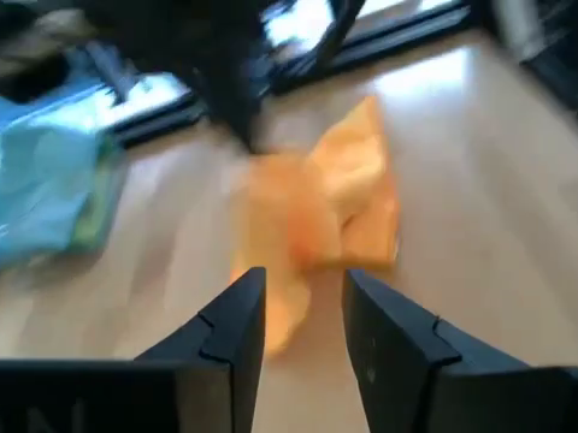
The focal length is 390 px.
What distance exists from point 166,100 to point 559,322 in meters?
0.622

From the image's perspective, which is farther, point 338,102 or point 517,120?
point 338,102

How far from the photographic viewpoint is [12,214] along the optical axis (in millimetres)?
457

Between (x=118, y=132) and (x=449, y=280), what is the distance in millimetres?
571

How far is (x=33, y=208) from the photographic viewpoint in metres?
0.460

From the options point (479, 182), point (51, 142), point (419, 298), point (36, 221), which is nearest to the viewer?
point (419, 298)

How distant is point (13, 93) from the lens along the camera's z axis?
6.00 inches

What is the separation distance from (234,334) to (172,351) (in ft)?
0.036

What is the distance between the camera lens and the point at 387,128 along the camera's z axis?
18.17 inches

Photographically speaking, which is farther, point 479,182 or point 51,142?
point 51,142

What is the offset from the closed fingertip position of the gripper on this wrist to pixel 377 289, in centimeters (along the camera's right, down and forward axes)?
(1.5, -0.3, -1.8)

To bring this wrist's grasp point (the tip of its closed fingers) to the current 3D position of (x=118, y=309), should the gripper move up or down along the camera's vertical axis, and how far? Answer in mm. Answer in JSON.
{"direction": "down", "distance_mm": 79}

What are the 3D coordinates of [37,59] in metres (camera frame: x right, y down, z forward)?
(-0.098, -0.061, 0.147)

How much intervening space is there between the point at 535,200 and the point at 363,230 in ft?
0.481

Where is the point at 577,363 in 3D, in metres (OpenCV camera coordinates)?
(0.179, 0.092, 0.248)

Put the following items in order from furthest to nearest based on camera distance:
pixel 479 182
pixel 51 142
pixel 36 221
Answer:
pixel 51 142
pixel 36 221
pixel 479 182

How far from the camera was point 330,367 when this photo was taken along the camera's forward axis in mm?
294

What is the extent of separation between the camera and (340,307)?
32.6 cm

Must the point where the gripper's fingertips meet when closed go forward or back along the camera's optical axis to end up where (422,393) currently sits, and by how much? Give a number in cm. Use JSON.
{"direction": "back", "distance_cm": 4.7}

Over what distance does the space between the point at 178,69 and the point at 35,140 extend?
49.7cm

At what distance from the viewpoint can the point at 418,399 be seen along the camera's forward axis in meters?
0.064

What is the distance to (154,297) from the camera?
39.8 centimetres

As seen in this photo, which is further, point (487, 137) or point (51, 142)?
point (51, 142)

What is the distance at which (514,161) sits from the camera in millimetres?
368

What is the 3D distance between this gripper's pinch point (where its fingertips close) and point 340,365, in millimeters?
208

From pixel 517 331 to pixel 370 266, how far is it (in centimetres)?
11.4

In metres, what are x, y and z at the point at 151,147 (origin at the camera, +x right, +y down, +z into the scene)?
(-0.222, -0.111, 0.616)
